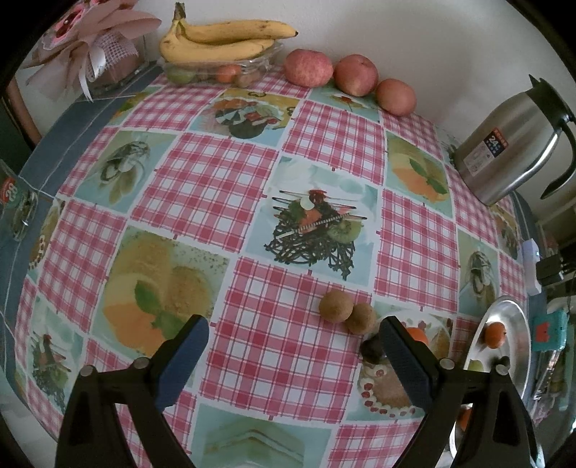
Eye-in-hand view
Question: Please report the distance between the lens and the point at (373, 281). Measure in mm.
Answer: 193 mm or so.

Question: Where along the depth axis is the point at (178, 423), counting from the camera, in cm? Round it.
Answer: Roughly 12 cm.

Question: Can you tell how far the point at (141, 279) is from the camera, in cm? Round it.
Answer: 16 cm from the camera.

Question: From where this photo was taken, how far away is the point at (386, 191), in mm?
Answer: 230 mm.

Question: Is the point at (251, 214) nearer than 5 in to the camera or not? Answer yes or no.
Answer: No

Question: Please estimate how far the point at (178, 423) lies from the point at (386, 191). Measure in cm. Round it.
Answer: Just about 31 cm.

